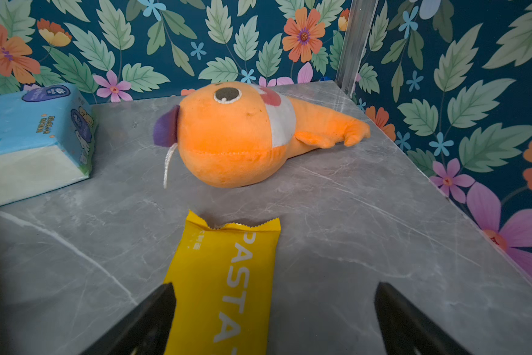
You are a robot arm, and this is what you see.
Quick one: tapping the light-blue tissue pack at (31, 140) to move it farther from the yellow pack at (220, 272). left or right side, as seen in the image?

right

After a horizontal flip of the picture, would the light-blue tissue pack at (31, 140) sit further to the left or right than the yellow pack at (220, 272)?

right

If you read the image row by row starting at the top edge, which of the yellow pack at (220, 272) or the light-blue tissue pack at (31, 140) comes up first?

the light-blue tissue pack

